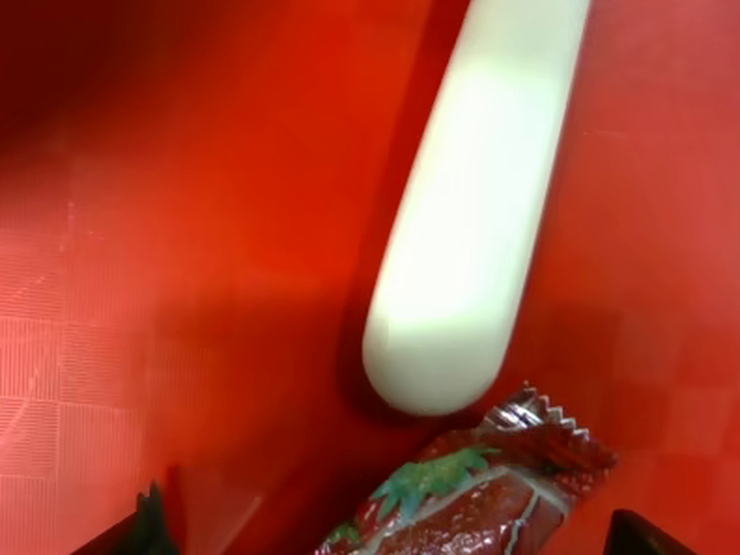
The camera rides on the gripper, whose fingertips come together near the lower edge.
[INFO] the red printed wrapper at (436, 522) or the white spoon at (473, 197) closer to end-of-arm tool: The red printed wrapper.
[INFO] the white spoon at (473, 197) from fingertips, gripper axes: Right by 1.3 cm, up by 5.1 cm, forward by 1.4 cm.
